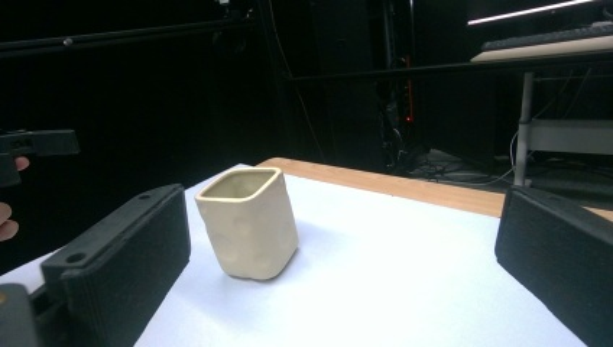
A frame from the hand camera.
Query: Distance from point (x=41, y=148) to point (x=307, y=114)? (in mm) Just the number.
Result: 1406
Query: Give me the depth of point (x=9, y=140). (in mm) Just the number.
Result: 311
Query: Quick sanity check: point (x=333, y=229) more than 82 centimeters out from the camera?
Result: no
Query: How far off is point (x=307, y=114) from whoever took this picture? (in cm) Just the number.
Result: 167.5
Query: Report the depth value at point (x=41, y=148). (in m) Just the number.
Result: 0.327
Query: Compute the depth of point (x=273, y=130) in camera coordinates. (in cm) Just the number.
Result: 174.8
